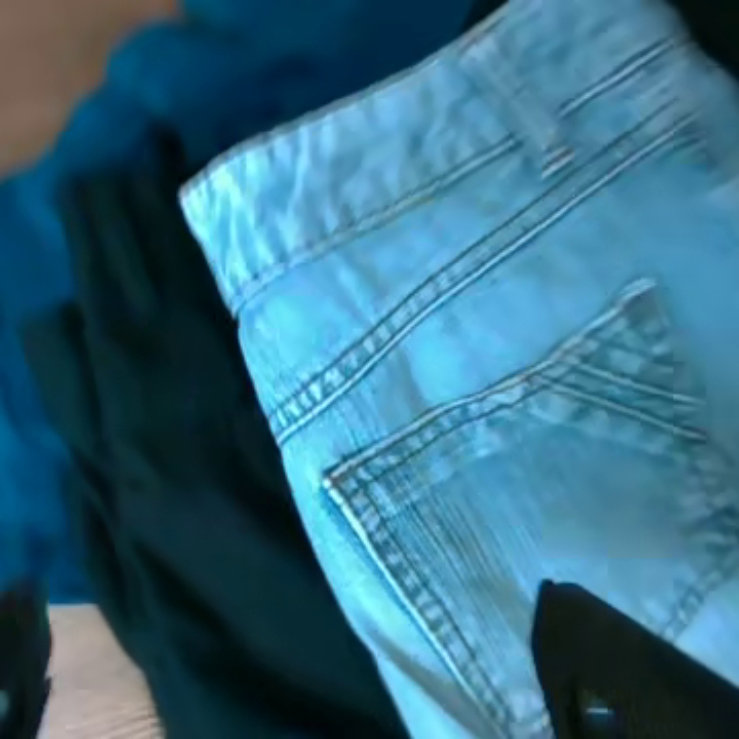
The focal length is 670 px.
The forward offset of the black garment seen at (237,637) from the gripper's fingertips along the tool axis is 9 cm.
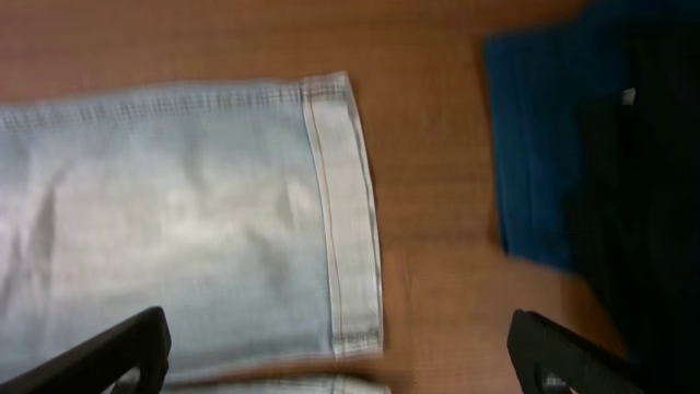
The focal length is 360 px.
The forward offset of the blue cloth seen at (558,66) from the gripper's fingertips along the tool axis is 20 cm.
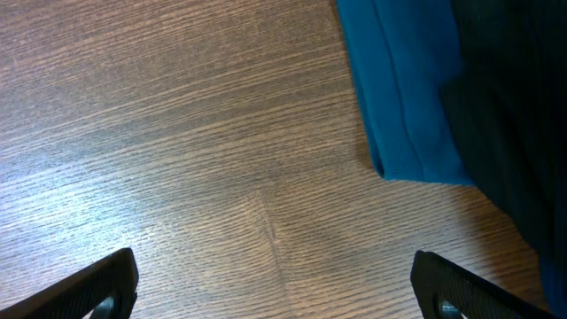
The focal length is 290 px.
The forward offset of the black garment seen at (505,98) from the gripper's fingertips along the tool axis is 7 cm.
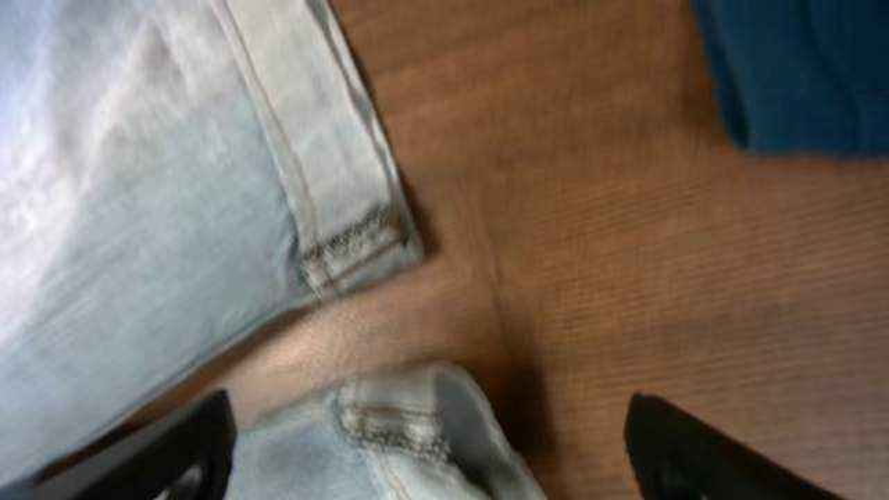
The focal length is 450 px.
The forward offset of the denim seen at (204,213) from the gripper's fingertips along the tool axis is 8 cm.
